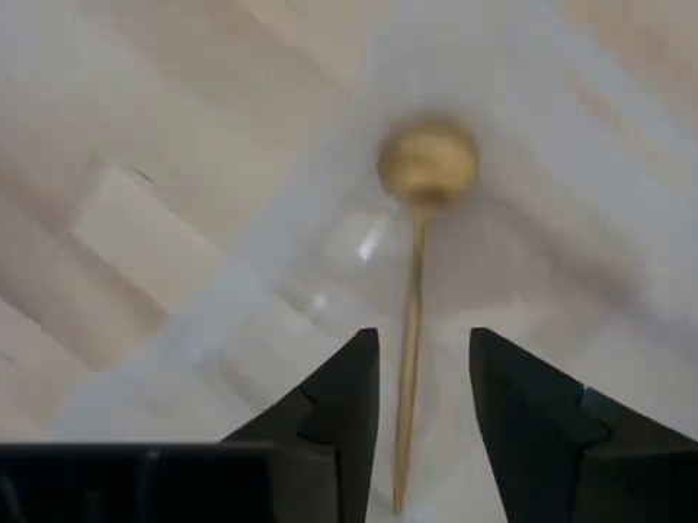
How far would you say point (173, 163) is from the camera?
223mm

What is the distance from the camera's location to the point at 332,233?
0.686 feet

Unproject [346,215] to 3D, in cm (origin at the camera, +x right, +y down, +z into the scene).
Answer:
(0.0, -2.0, 20.7)

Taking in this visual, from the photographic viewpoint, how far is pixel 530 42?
0.596 feet

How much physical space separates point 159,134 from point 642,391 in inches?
9.41

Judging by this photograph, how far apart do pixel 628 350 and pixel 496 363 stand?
13.4 cm

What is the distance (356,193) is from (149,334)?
0.405 ft

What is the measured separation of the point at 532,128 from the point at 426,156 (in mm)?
46

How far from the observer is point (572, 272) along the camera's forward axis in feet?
0.612

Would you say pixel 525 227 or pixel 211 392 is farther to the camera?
pixel 211 392

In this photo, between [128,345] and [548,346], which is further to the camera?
[128,345]

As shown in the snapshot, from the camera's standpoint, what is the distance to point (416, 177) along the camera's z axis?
18.2cm

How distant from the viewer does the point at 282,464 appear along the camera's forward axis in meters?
0.035

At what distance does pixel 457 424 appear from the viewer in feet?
0.674

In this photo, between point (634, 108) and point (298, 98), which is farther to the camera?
point (298, 98)

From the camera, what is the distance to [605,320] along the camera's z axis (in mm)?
186

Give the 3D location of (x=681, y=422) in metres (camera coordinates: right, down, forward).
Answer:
(0.137, 0.066, 0.182)
